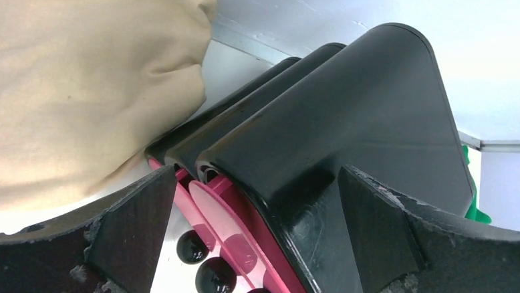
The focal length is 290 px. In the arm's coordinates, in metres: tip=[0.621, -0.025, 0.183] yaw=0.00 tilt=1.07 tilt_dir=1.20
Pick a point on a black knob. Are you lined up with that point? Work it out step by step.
Black knob: at (216, 277)
Going straight down, the gripper lands at: (256, 169)
Offset right in the image: about 0.011 m (as if seen from straight overhead; perspective puts the point's pixel left of the landing spot)
Offset up in the image: about -0.079 m
Image right, in the arm's axes = (cos(yaw), sin(yaw)) = (cos(0.00), sin(0.00)) = (1.000, 0.000)
Image up, in the arm's axes = (-sin(yaw), cos(yaw)) = (0.000, 1.000)
Move = offset right * image right + offset up * image up = 0.011 * (1.000, 0.000) + (-0.079) * (0.000, 1.000) = (0.011, -0.079) m
Target = tip + move = (0.621, -0.025) + (0.011, -0.079) = (0.632, -0.104) m
Distance to move = sqrt(0.011^2 + (-0.079)^2) = 0.080 m
Lined up (within 0.02 m)? 0.080 >= 0.02, so no
